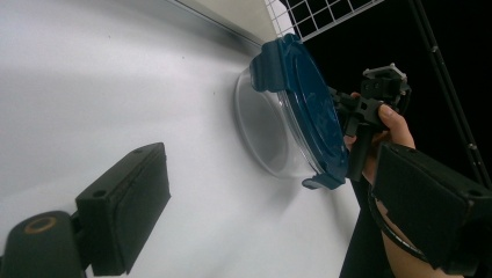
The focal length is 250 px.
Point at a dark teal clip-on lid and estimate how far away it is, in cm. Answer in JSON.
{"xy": [313, 109], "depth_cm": 21.6}
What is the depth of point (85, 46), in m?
0.130
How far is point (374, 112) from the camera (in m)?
0.324
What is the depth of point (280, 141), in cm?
21.9
